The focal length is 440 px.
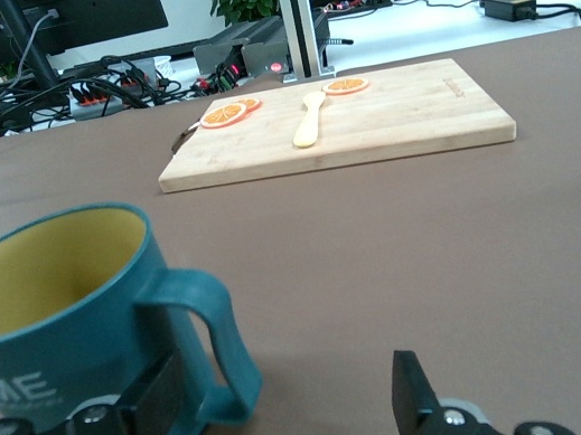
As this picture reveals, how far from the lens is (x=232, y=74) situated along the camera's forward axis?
29.64 inches

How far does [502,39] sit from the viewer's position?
2.222ft

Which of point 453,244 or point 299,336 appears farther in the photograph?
point 453,244

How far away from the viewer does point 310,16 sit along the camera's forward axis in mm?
605

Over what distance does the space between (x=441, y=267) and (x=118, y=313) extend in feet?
0.61

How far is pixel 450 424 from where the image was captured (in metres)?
0.10

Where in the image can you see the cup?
(53, 313)

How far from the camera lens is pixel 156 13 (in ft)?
3.04

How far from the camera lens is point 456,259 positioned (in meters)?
0.26

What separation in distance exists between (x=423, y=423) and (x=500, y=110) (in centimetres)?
35.8

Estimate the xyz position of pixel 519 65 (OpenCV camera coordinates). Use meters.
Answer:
(0.290, -0.193, 0.530)

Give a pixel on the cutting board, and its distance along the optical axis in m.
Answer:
(400, 124), 0.411 m

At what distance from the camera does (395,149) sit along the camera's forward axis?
38.3 cm

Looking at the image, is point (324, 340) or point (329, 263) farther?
point (329, 263)

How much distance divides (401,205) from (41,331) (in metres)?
0.25

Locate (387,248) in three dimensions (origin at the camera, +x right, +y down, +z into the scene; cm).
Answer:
(6.4, 2.1, 28.4)

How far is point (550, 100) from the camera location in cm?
42.6

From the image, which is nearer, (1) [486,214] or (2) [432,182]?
(1) [486,214]

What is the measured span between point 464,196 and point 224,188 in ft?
0.70
